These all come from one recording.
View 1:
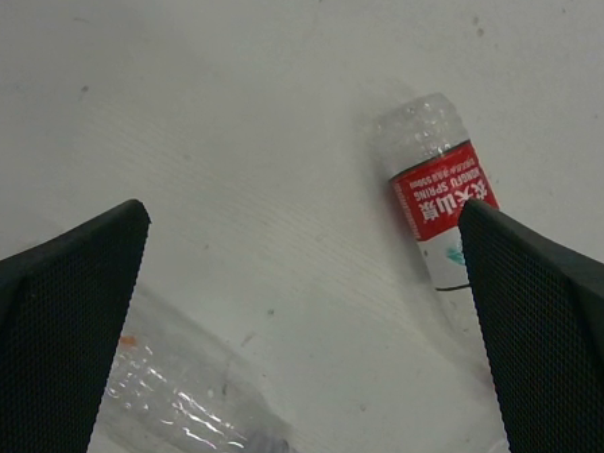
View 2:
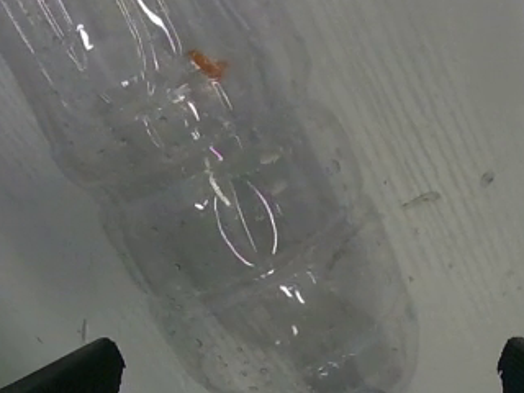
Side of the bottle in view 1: right.
